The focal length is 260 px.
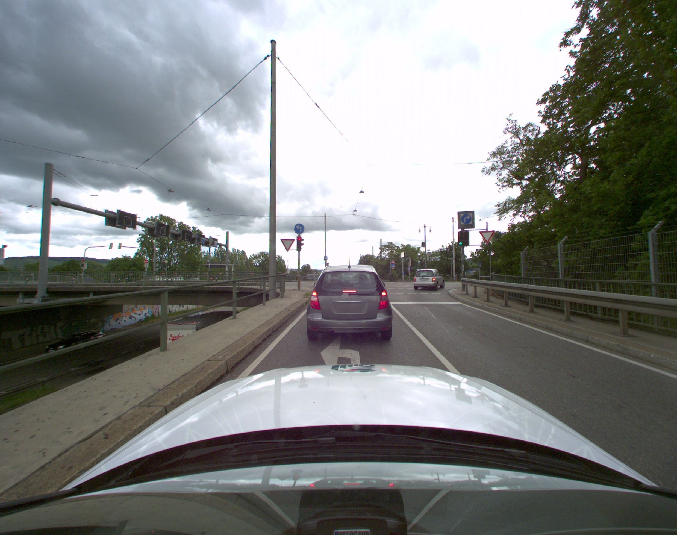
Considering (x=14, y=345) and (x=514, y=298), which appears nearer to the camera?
(x=514, y=298)

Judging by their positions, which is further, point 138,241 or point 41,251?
point 138,241

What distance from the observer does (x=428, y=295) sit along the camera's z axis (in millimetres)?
13728

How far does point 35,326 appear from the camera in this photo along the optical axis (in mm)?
29969

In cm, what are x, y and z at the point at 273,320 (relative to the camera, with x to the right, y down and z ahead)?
(-159, 129, 666)

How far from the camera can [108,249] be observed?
46444mm

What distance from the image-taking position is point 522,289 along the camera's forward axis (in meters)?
8.00

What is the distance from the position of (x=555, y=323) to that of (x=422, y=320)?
10.0ft

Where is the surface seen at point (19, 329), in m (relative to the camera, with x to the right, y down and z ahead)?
(-32.41, 6.18, 28.55)

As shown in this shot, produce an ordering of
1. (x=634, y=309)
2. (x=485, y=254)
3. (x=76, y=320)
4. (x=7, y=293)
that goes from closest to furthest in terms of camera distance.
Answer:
(x=634, y=309) → (x=7, y=293) → (x=76, y=320) → (x=485, y=254)

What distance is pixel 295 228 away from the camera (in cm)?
1556

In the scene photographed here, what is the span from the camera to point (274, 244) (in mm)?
11897

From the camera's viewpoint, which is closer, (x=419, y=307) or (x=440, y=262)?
(x=419, y=307)

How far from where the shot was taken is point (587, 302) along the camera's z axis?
564cm

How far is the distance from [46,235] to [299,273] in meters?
25.2

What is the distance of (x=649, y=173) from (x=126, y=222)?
31.2 m

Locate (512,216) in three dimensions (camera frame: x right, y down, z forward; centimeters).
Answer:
(1345, -385, 1981)

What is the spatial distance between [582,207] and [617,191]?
1.31m

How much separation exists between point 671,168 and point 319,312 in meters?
11.1

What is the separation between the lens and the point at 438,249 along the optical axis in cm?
5787

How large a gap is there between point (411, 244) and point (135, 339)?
168 feet

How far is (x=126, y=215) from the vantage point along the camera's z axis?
2305 cm

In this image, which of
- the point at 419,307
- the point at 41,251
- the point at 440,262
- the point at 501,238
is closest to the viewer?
the point at 419,307
